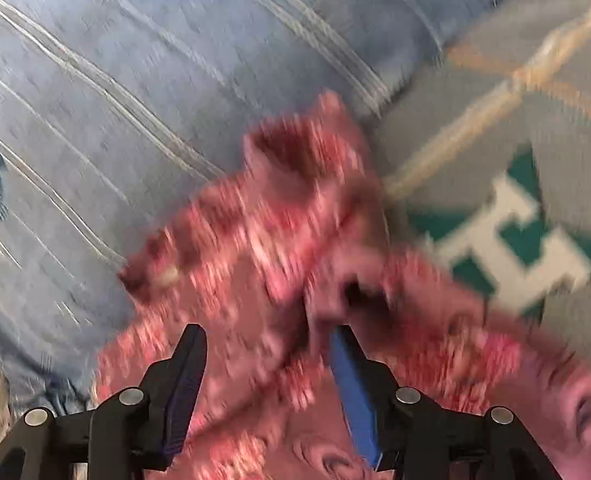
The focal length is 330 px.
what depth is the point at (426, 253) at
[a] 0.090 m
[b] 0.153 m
b
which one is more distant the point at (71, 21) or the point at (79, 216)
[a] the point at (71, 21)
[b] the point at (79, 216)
b
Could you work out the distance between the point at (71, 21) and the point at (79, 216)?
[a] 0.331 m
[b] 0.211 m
b
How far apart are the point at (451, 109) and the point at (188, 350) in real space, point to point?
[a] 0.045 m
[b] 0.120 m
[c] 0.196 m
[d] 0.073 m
c
